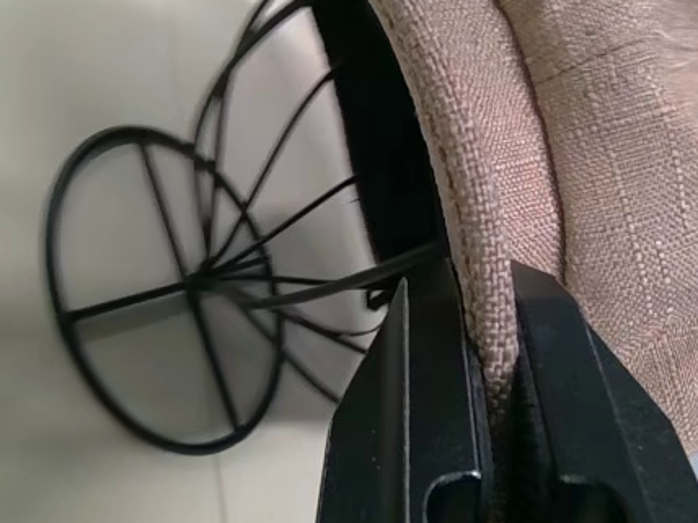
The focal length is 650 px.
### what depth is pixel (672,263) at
approx. 4.0 in

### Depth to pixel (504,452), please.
approx. 2.7 in

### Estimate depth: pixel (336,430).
approx. 2.5 in

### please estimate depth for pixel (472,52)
approx. 3.8 in

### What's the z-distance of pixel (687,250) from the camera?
approx. 4.0 in

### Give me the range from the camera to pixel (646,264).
approx. 3.9 in

